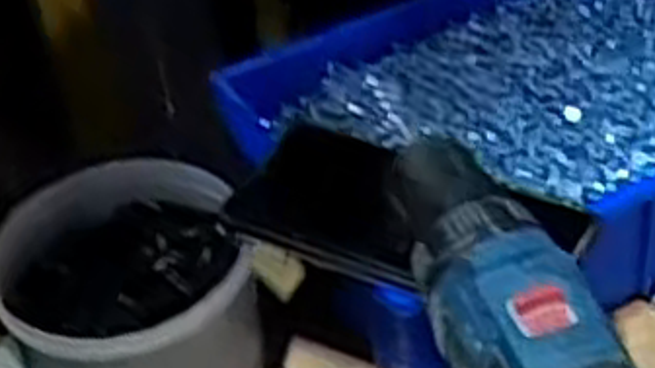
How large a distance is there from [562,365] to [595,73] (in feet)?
1.264

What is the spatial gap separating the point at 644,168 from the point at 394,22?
0.181m

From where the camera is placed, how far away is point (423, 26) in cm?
76.9

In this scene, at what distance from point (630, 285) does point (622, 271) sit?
0.043 feet

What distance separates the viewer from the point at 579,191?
660mm

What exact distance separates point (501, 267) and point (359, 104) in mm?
335

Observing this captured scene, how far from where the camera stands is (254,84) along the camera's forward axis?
0.745 metres

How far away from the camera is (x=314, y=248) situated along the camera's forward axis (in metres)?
0.608

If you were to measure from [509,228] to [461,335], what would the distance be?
0.043 m

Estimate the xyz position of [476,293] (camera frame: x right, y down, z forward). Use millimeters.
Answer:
(46, 34, 419)

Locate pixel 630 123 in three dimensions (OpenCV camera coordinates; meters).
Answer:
(0.161, -0.032, 0.712)

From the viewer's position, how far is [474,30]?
772mm

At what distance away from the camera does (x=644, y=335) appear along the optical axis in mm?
658

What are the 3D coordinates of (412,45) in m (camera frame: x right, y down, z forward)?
(0.048, -0.078, 0.763)

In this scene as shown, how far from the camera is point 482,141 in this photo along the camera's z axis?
70.2cm

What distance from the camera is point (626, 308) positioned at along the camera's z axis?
67.4 cm

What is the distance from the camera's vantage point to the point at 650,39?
0.775m
